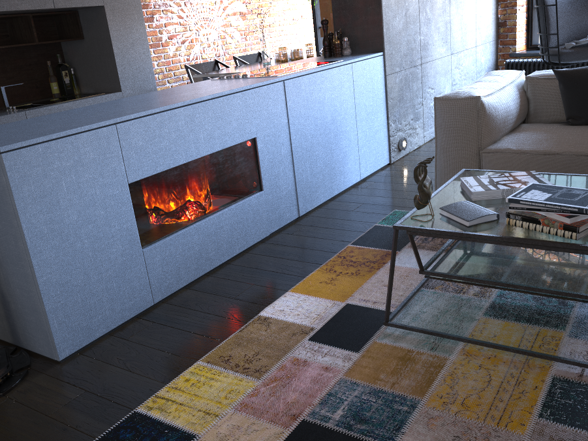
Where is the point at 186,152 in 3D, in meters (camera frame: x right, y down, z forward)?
(-0.49, -0.31, 2.65)

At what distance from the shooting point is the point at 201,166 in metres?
2.76

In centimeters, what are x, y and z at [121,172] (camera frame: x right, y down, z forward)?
(-70, -19, 235)

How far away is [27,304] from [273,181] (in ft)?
4.81

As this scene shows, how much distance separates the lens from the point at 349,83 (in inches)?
151

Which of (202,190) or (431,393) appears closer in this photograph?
(431,393)

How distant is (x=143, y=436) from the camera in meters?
1.74

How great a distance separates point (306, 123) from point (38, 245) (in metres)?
1.81

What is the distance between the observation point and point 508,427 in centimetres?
159

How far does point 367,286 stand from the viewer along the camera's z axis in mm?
2509

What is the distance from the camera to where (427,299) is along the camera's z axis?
7.67ft

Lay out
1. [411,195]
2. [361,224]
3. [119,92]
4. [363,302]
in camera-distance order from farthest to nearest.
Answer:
[119,92], [411,195], [361,224], [363,302]

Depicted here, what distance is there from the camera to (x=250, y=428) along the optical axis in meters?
1.71

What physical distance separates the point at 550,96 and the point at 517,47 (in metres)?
3.26

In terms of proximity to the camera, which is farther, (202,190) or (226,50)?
(226,50)

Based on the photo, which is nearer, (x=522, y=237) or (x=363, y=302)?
(x=522, y=237)

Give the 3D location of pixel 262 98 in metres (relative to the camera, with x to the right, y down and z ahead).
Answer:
(-0.17, -0.65, 3.08)

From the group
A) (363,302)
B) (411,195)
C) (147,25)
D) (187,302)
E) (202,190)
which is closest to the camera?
(363,302)

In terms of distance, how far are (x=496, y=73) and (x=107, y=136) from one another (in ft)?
8.44

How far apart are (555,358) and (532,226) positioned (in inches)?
16.6

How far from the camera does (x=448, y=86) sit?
532 cm

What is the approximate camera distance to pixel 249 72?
12.2 feet

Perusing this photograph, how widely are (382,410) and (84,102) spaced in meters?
4.00
